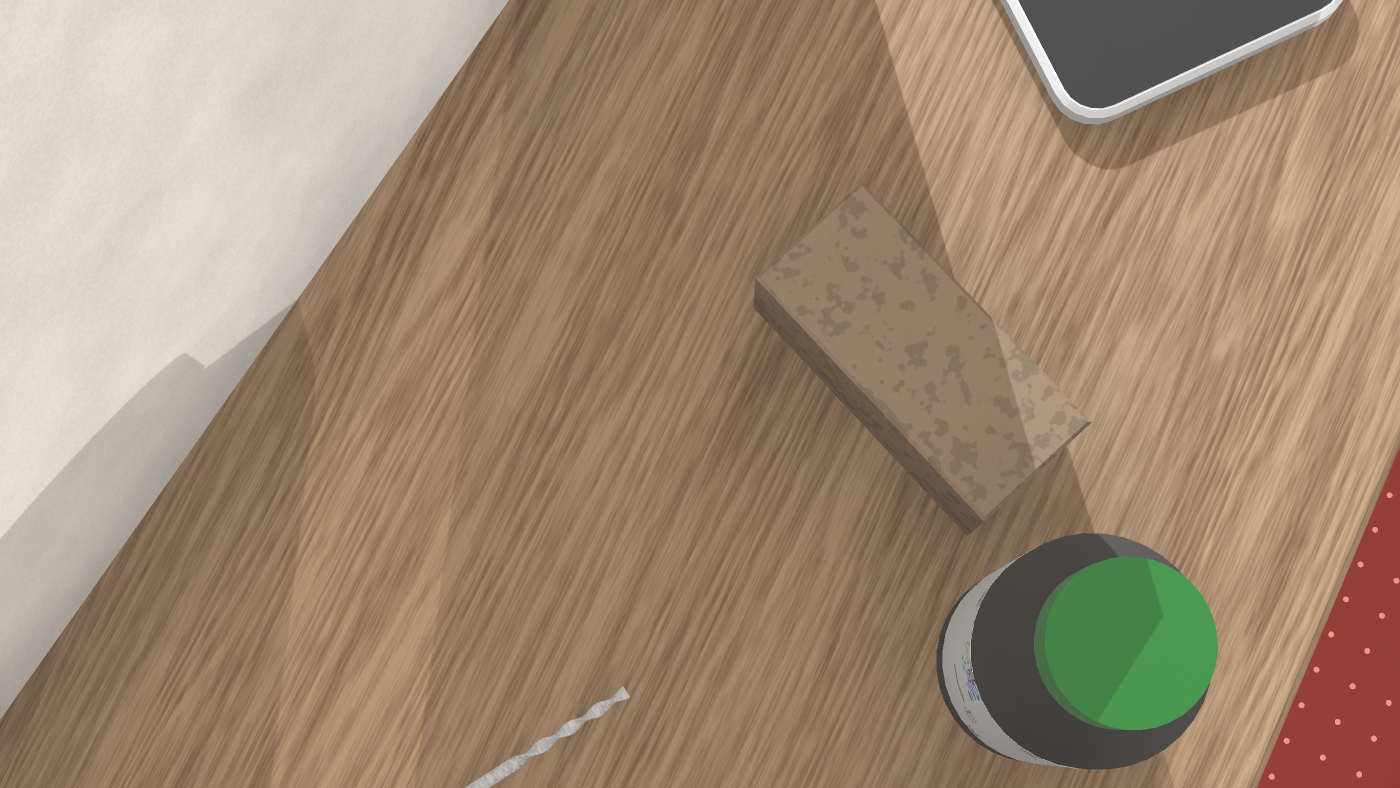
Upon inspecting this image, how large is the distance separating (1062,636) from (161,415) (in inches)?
8.15

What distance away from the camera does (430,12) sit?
0.45 meters

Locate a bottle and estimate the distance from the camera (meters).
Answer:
[1078, 654], 0.354 meters

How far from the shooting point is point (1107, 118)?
48.3 centimetres

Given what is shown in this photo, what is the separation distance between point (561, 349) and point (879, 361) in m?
0.08

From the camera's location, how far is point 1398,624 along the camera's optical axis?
118.7 cm

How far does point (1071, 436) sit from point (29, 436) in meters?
0.21

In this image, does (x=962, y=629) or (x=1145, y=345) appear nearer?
(x=962, y=629)

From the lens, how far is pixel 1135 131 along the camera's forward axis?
488 mm

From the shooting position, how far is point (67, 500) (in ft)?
1.40

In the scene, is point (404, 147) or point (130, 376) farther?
point (404, 147)

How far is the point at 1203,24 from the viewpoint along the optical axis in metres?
0.48

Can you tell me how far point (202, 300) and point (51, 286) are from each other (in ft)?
0.23

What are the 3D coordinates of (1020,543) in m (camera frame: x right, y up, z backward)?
(0.074, -0.035, -0.472)

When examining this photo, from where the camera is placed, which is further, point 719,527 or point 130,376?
point 719,527

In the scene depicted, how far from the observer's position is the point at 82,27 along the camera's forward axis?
0.31 metres

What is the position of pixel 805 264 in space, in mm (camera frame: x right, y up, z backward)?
(23, 29, -449)

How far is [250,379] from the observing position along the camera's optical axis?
48.2 cm
